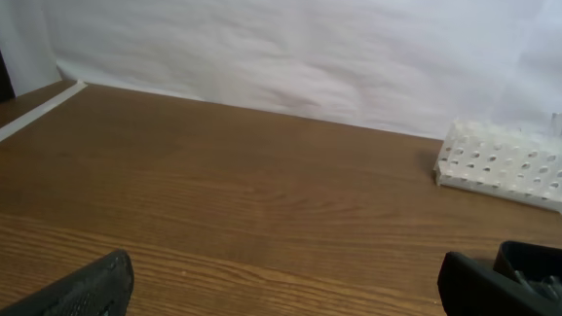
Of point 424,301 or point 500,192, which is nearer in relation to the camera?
point 424,301

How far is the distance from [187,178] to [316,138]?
0.783ft

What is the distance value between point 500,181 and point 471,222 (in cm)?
9.0

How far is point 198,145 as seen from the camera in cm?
49.5

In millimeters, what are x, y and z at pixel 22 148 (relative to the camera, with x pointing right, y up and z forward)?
(-361, 14, 442)

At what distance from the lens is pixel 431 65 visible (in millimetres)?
549

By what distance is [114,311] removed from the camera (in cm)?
9.1

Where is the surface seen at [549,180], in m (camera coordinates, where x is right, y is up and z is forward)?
(0.366, -0.030, 0.420)

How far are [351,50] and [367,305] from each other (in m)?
0.43

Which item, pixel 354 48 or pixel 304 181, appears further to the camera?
pixel 354 48

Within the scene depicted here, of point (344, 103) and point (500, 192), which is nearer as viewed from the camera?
point (500, 192)

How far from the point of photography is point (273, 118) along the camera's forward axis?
2.008 ft

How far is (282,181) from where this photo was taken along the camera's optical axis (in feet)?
1.43

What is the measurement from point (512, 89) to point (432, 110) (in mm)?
134

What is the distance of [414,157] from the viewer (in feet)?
1.75

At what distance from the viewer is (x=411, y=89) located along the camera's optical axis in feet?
1.89

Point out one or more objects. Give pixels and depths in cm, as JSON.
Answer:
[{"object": "white backdrop", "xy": [300, 38], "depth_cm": 56.4}, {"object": "rack", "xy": [517, 164], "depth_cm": 42.1}]

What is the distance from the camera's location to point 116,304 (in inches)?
3.59
